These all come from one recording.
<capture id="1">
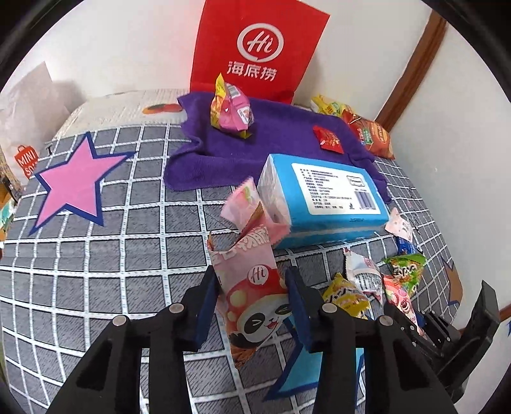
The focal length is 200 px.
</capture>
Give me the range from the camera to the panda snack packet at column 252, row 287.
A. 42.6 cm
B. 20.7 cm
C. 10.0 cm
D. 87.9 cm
C
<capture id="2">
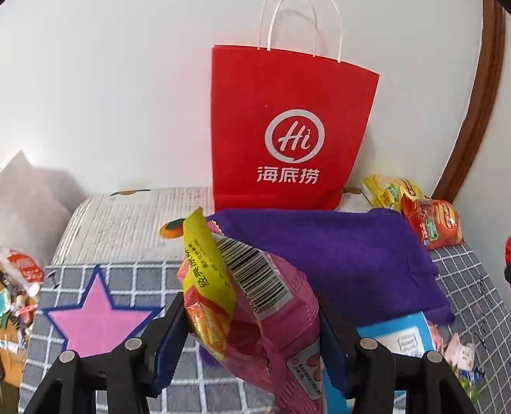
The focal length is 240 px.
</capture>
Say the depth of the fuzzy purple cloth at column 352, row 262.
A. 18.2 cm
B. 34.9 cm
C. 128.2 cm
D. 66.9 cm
B
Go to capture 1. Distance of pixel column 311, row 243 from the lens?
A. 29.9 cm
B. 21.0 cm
B
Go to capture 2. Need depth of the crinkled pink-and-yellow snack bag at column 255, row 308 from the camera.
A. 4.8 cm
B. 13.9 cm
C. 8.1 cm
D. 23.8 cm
C
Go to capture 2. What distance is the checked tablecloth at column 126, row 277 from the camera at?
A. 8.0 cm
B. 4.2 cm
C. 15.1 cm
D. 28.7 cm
D
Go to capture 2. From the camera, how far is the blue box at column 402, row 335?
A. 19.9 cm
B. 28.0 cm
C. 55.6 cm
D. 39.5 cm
A
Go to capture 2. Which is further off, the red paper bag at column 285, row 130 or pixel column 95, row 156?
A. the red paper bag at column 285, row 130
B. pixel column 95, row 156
B
